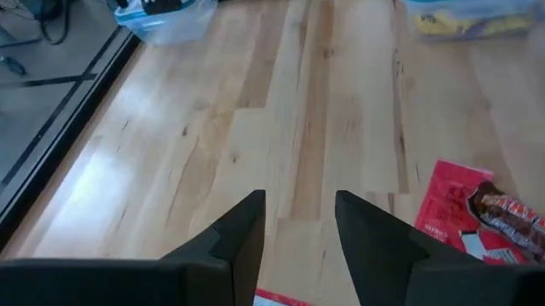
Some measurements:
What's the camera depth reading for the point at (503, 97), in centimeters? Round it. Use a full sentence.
The camera is separated from the point at (503, 97) by 31 centimetres.
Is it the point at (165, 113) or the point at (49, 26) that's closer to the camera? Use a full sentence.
Of the point at (165, 113) and the point at (49, 26), nearest the camera position is the point at (165, 113).
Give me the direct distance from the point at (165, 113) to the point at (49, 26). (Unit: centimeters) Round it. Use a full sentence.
Measured in 3D, the distance from the point at (165, 113) to the point at (49, 26) is 380 centimetres.
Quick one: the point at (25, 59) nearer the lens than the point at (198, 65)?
no
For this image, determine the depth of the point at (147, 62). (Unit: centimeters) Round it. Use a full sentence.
From the lens, the point at (147, 62) is about 54 centimetres away.
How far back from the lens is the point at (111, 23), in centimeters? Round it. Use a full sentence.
Looking through the camera, the point at (111, 23) is about 274 centimetres away.
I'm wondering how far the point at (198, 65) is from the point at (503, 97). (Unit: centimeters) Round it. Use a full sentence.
The Euclidean distance from the point at (503, 97) to the point at (198, 65) measures 44 centimetres.
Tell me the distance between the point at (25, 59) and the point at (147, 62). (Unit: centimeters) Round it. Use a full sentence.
Between the point at (25, 59) and the point at (147, 62), the distance is 322 centimetres.
